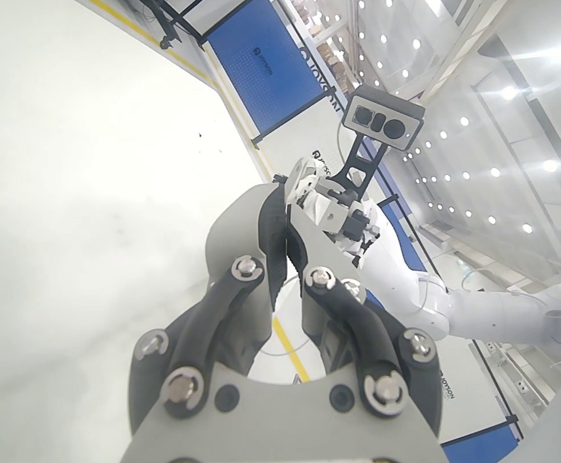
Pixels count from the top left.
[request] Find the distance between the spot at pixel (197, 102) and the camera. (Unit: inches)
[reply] I'd estimate 25.4 inches.
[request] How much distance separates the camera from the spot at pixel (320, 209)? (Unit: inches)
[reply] It's 10.0 inches away.
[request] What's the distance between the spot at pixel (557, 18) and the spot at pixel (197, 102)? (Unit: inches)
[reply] Approximately 204.7 inches.
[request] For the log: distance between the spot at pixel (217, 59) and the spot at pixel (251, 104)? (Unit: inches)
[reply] Best guess: 29.5 inches.
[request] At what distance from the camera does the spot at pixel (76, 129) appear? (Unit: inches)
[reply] Looks like 11.7 inches.
